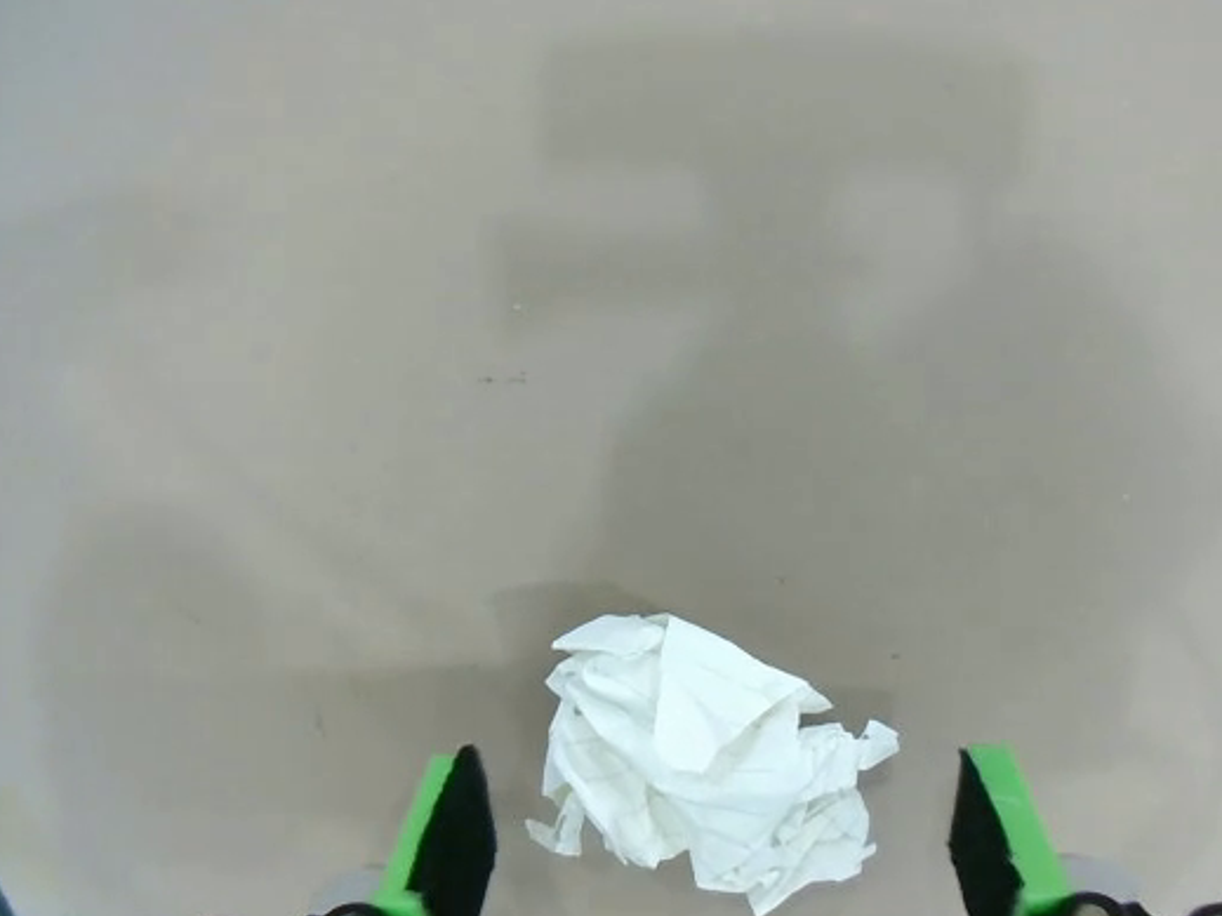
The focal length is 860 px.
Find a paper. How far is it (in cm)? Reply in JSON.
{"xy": [681, 749], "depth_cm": 12.9}
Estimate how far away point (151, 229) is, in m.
0.13
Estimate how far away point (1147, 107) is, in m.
0.12
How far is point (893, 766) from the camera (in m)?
0.16
